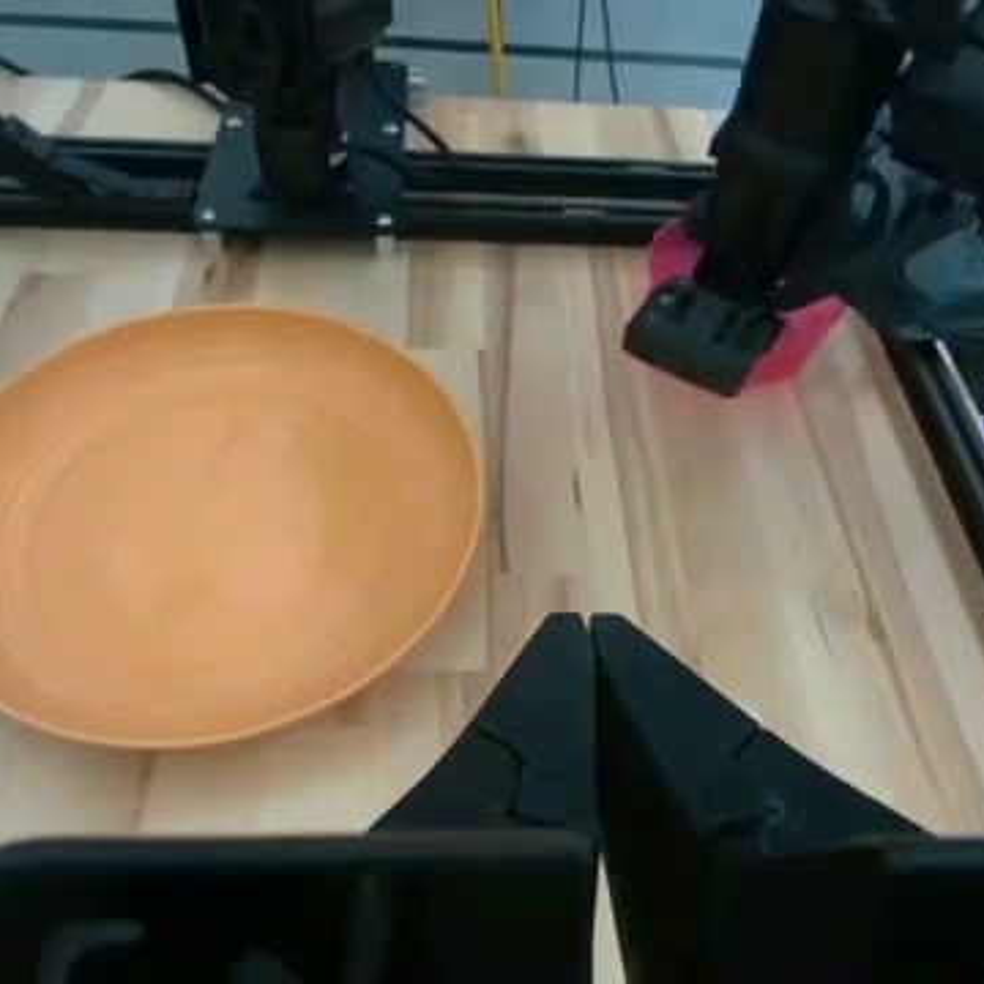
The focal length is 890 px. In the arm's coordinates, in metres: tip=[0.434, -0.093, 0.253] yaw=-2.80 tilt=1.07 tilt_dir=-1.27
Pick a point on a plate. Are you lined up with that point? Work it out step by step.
Plate: at (198, 517)
Going straight down, the gripper lands: below the image
Offset right in the image ≈ -0.144 m
Offset up in the image ≈ 0.211 m
Image right, in the arm's axes = (cos(yaw), sin(yaw)) = (cos(-2.80), sin(-2.80)) = (-0.942, -0.335)
Image up, in the arm's axes = (-sin(yaw), cos(yaw)) = (0.335, -0.942)
Move = offset right · image right + offset up · image up = -0.144 · (-0.942, -0.335) + 0.211 · (0.335, -0.942) = (0.206, -0.151) m
Goal = tip + move = (0.434, -0.093) + (0.206, -0.151) = (0.640, -0.244) m
Length of the move = √(0.206² + (-0.151)²) = 0.255 m
Lined up (within 0.02 m)? 0.255 ≥ 0.02, so no
